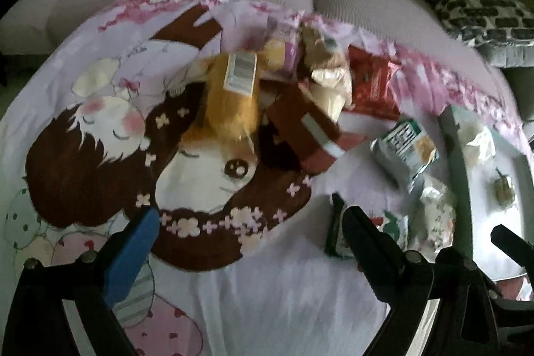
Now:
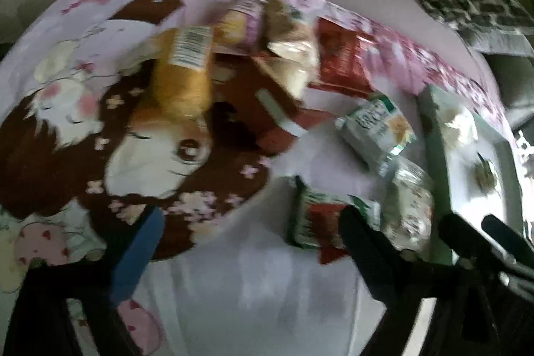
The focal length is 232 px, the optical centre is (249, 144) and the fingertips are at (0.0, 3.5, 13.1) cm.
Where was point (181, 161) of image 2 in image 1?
[229, 178]
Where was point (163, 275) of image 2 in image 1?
[211, 284]
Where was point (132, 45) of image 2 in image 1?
[176, 66]
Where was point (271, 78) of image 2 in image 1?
[314, 104]
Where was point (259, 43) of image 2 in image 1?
[297, 69]
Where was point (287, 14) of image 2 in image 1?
[322, 42]
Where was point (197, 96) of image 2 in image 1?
[246, 119]
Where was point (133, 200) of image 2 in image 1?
[183, 214]
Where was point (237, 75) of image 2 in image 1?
[282, 101]
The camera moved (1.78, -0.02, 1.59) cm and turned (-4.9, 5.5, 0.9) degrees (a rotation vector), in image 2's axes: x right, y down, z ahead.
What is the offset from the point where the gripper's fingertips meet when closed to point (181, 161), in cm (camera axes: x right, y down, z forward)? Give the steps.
Match in image 1: (229, 178)
Lens distortion: too large to triangulate
Depth ≈ 16.9 cm
Right of the camera ≈ -5.1 cm
Down from the camera ≈ 1.3 cm
From the fingertips = (right, down, depth) − fingertips = (-5.1, 1.3, 16.9) − (0.0, 3.5, 13.1) = (-5.1, -2.2, 3.8) cm
Between the fingers? no
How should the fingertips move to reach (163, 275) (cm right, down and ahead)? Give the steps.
Match in image 1: (211, 284)
Lens distortion: too large to triangulate
Depth ≈ 13.1 cm
Right of the camera ≈ -5.8 cm
Down from the camera ≈ 8.8 cm
From the fingertips = (right, down, depth) − fingertips = (-5.8, 8.8, 13.1) − (0.0, 3.5, 13.1) = (-5.8, 5.3, 0.0) cm
Between the fingers? no
